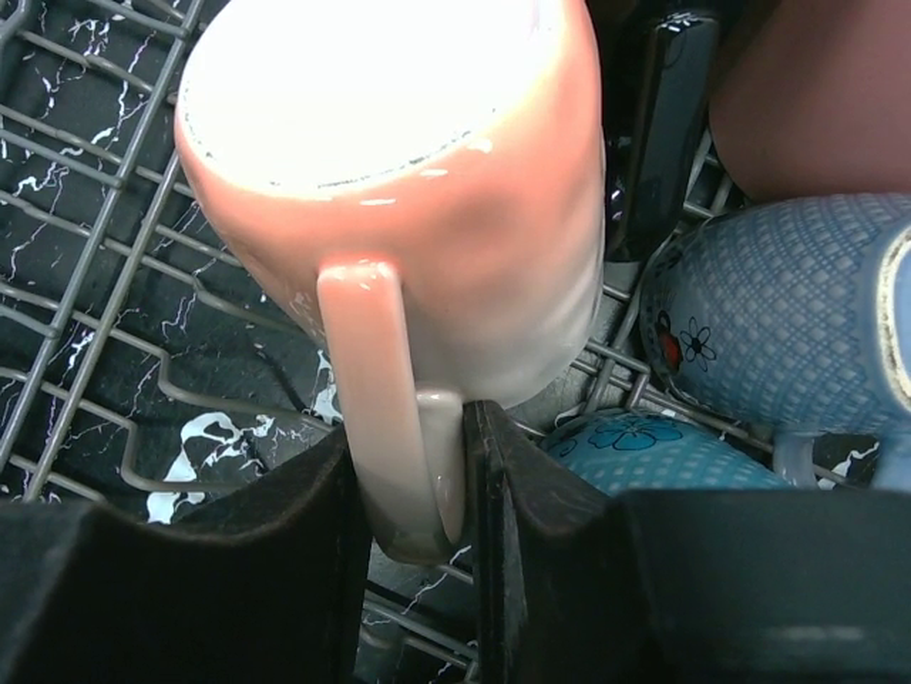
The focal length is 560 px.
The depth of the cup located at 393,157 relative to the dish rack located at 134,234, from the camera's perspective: closer.
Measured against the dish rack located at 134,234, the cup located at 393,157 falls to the right in the image.
